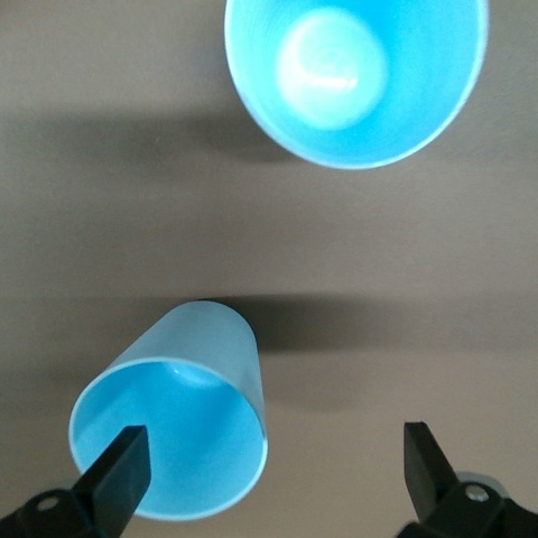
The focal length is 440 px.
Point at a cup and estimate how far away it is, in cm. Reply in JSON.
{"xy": [352, 83], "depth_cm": 20.7}
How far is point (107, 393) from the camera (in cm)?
19.1
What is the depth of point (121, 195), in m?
0.223
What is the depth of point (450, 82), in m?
0.142
